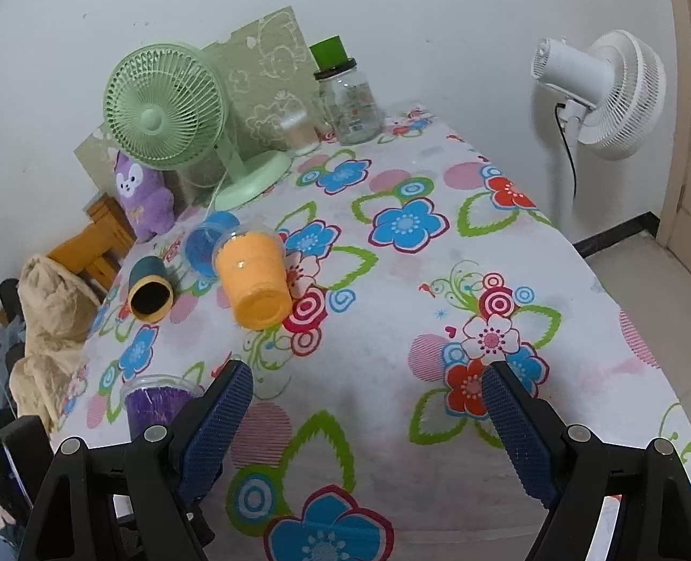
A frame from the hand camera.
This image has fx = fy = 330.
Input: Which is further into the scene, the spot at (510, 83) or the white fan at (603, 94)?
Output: spot at (510, 83)
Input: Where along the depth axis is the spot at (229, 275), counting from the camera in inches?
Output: 11.3
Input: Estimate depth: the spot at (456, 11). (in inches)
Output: 18.5
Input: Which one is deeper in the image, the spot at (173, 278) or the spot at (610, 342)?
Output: spot at (173, 278)
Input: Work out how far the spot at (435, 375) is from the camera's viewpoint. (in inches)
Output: 8.2
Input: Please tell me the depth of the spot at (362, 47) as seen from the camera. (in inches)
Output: 20.6
